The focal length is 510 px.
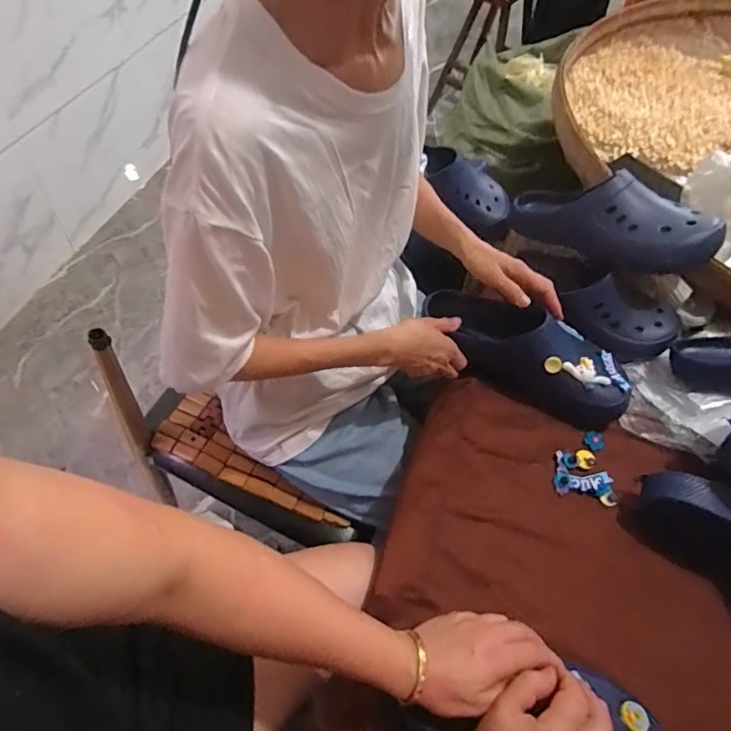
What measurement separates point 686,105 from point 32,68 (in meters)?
1.57

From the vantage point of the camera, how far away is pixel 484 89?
1.64m

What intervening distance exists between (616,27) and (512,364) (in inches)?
40.62

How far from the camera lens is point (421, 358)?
639 mm

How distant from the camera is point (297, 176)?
45.1cm

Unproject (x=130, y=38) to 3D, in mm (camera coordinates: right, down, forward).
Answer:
(-719, -1000, 1555)

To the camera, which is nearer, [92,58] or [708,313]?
[708,313]

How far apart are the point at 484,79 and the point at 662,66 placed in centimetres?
59.8

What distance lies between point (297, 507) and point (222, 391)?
0.697 ft

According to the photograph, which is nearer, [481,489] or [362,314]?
[481,489]

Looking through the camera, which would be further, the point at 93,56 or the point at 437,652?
the point at 93,56

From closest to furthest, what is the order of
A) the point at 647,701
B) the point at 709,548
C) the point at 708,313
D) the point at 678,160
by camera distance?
1. the point at 647,701
2. the point at 709,548
3. the point at 708,313
4. the point at 678,160

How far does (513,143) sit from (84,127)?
1.31 m

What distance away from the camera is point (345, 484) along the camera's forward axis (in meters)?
0.73

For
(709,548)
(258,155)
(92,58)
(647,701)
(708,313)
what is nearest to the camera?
(258,155)

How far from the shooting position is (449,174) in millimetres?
852

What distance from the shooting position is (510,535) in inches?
23.21

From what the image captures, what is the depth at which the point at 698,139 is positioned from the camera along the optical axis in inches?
39.54

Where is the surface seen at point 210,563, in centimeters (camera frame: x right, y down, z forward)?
(-11.1, 14.1, 36.4)

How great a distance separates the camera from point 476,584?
559 millimetres

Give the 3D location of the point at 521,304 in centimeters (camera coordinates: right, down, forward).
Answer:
(19.5, -7.6, 63.7)

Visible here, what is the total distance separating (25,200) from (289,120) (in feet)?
4.45

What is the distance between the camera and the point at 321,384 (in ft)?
2.31
